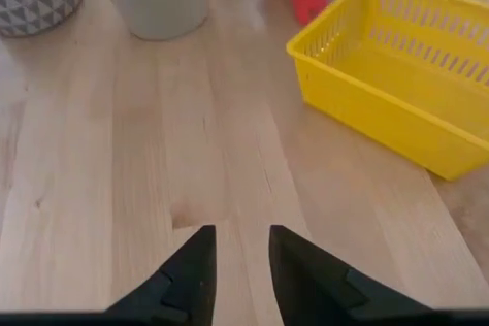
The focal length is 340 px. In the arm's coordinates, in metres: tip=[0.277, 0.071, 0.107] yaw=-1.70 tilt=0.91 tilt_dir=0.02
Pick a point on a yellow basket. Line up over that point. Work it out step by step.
Yellow basket: pixel (421, 70)
Where the gripper would land: (269, 309)
Error right in the image ≈ 0.140 m
Error up in the image ≈ 0.185 m
Image right, in the arm's axes = (cos(yaw), sin(yaw)) = (cos(-1.70), sin(-1.70)) = (-0.129, -0.992)
Image up, in the arm's axes = (-sin(yaw), cos(yaw)) = (0.992, -0.129)
Move = error right × image right + error up × image up = 0.140 × (-0.129, -0.992) + 0.185 × (0.992, -0.129) = (0.165, -0.163) m
New position = tip + move = (0.277, 0.071) + (0.165, -0.163) = (0.442, -0.092) m
Length of the move = √(0.165² + (-0.163)²) = 0.232 m
Lined up before moving (within 0.02 m)? 0.232 ≥ 0.02, so no
